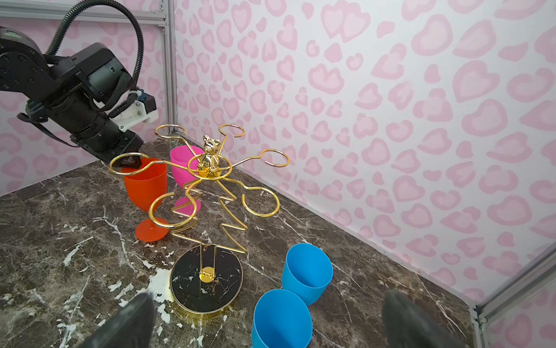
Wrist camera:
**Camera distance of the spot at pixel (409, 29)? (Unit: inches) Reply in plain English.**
In camera coordinates, the spot at pixel (409, 29) has a depth of 20 in.

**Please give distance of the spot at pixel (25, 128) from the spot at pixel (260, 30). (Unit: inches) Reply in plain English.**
The spot at pixel (25, 128) and the spot at pixel (260, 30) are 28 in apart.

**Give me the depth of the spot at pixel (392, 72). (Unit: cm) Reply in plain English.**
From the lens, the spot at pixel (392, 72) is about 56 cm away.

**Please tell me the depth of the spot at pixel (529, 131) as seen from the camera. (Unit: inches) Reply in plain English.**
The spot at pixel (529, 131) appears at a camera distance of 19 in.

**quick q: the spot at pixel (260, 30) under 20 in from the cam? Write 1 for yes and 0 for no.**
0

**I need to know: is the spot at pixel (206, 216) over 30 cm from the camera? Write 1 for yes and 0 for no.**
1

